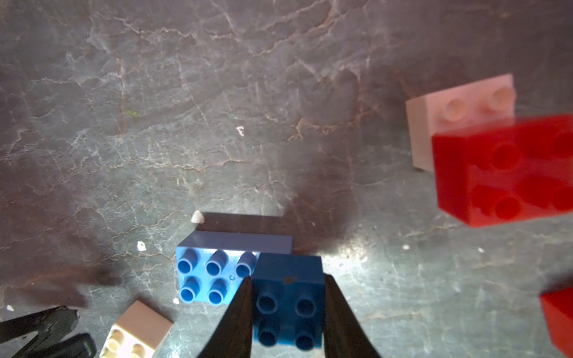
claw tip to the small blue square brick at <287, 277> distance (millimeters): 11
